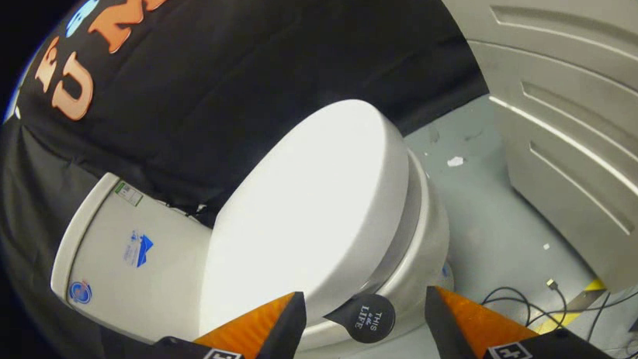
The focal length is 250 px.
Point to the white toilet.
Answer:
(264,248)

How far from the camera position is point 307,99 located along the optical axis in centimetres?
89.7

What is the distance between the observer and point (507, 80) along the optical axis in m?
0.247

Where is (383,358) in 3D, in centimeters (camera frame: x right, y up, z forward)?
(14.0, -53.1, 48.4)

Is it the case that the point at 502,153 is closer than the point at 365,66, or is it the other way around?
the point at 502,153

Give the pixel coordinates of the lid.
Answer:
(303, 210)

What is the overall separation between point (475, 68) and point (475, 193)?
62.0 cm

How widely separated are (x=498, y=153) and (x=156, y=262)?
3.112ft

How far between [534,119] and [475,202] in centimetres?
40.2

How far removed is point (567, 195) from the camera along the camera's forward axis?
26.3cm

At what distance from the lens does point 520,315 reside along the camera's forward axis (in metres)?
0.342

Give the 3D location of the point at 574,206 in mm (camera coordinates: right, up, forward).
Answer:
(410, -42, 253)

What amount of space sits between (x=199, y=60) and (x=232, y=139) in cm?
40.1

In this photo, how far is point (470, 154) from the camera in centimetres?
68.6

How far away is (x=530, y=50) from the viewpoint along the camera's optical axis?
0.525ft

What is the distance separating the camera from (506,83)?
25.7cm

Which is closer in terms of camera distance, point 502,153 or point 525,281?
point 525,281

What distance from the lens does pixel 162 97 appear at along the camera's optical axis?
0.792 metres

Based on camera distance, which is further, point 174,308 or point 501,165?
point 501,165
